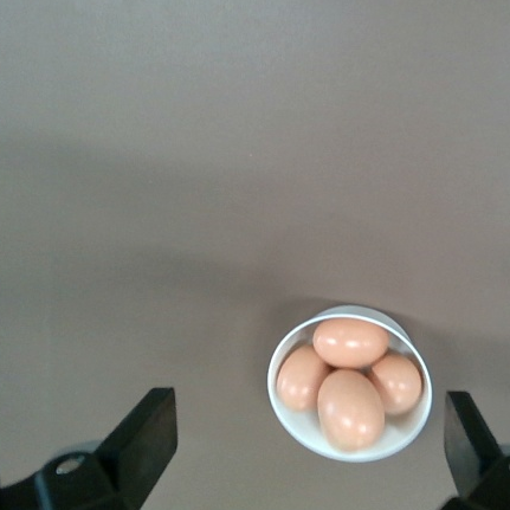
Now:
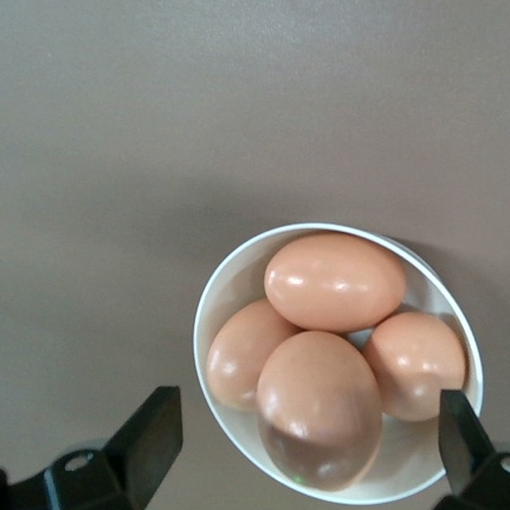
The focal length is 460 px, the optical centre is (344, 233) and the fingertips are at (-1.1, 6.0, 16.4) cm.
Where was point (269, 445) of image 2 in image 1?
[328, 432]
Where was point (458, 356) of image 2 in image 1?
[418, 379]
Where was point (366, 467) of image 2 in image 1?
[373, 440]
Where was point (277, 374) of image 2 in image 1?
[331, 394]
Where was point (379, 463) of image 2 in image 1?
[378, 437]
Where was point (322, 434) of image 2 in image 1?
[359, 425]
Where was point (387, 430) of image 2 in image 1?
[385, 420]
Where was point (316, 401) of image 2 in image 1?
[355, 408]
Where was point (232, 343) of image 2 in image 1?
[294, 375]
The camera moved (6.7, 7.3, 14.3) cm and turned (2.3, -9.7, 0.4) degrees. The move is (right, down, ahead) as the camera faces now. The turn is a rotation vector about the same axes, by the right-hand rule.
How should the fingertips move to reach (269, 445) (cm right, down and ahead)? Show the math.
Match in image 1: (328, 432)
Lens distortion: small
With the camera's turn undone = (328, 432) rotated by (-2.3, 9.7, -0.4) degrees = (408, 456)
Parallax in x = 408 - 269 = 139 px
Pixels from centre = 408 - 344 = 64 px
Depth = (focal length * move right - pixels from centre * move ahead) / parallax = (460 * 6.7 - 64 * 14.3) / 139 = (3082 - 915.2) / 139 = 2166.8 / 139 = 15.6 cm
Right of the camera = (x - centre x) * depth / focal length = (269 - 344) * 15.6 / 460 = -2.5 cm
Down from the camera = (y - centre y) * depth / focal length = (445 - 233) * 15.6 / 460 = 7.2 cm
From the fingertips = (right, down, depth) - fingertips = (-2.5, 7.2, 15.6) - (-1.1, 6.0, 16.4) = (-1.4, 1.2, -0.8) cm
Between the fingers? maybe
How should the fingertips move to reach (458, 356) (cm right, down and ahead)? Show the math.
Match in image 1: (418, 379)
Lens distortion: small
With the camera's turn undone = (418, 379) rotated by (-2.3, 9.7, -0.4) degrees = (504, 406)
Parallax in y = 406 - 356 = 50 px
Pixels from centre = 406 - 233 = 173 px
Depth = (focal length * move down - pixels from centre * move ahead) / parallax = (460 * 7.3 - 173 * 14.3) / 50 = (3358 - 2473.9) / 50 = 884.1 / 50 = 17.7 cm
Right of the camera = (x - centre x) * depth / focal length = (458 - 344) * 17.7 / 460 = 4.4 cm
Down from the camera = (y - centre y) * depth / focal length = (356 - 233) * 17.7 / 460 = 4.7 cm
From the fingertips = (right, down, depth) - fingertips = (4.4, 4.7, 17.7) - (-1.1, 6.0, 16.4) = (5.5, -1.3, 1.3) cm
Between the fingers? no
